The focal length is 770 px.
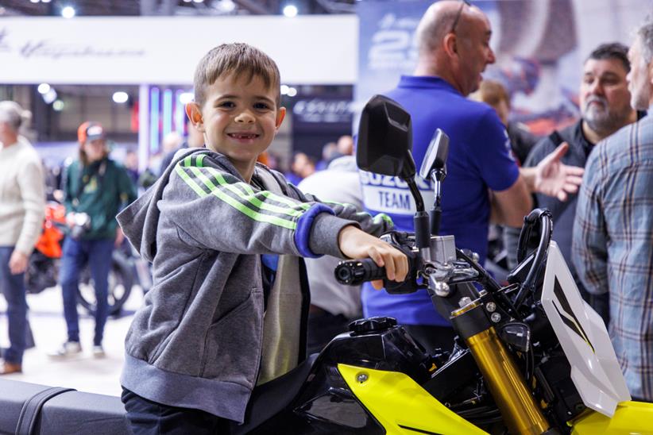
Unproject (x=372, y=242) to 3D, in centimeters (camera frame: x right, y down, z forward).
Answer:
(8, 4, 125)

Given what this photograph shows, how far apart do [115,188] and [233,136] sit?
201 inches

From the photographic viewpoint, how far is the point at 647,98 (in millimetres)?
2604

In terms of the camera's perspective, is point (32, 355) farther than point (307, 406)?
Yes

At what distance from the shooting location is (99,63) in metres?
7.99

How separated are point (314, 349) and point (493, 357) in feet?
5.17

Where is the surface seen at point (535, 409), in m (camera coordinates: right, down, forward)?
(0.36, 0.33, 1.32)

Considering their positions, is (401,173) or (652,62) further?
(652,62)

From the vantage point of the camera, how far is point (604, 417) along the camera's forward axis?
1.38 metres

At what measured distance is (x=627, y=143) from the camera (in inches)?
100

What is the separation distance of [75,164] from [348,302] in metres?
4.18

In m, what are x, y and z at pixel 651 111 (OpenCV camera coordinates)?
(1.08, -0.35, 2.55)

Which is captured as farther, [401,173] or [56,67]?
[56,67]

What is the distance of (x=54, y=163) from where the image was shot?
50.4 feet

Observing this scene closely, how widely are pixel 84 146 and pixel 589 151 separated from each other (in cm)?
431

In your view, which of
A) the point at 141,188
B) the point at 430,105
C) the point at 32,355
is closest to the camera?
the point at 430,105

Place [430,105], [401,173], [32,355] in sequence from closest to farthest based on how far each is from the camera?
[401,173] < [430,105] < [32,355]

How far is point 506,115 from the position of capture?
4.71m

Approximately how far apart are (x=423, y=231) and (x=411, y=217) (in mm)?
1176

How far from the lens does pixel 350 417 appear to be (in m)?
1.40

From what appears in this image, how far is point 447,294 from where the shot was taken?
4.42 feet

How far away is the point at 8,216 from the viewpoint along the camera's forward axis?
537 cm

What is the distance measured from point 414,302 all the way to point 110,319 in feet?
19.4
